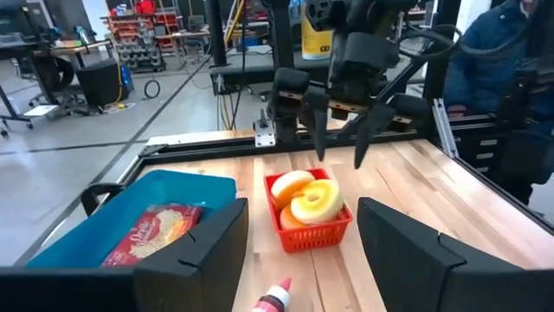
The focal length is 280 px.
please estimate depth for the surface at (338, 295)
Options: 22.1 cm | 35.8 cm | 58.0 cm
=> 35.8 cm
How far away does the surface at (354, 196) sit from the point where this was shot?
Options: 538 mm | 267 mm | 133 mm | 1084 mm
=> 538 mm
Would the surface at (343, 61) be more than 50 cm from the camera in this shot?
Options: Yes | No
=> No
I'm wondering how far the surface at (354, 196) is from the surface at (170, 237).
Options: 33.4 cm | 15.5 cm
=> 33.4 cm
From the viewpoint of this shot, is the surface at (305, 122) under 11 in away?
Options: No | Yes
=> No
